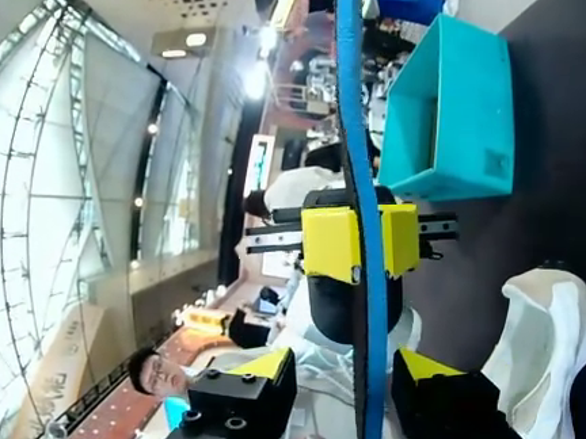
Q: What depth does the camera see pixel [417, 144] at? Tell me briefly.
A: 694 mm from the camera.
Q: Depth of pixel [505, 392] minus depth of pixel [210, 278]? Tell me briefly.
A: Approximately -7331 mm.
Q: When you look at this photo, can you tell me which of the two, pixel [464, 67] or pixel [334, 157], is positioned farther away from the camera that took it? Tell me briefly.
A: It would be pixel [334, 157].
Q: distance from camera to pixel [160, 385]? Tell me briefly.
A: Depth: 803 mm.
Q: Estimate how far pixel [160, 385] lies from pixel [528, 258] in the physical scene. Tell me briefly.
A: approx 1084 mm
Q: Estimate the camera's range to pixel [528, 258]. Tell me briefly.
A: 284 mm.
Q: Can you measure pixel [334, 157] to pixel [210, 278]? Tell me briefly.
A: Looks like 6494 mm.
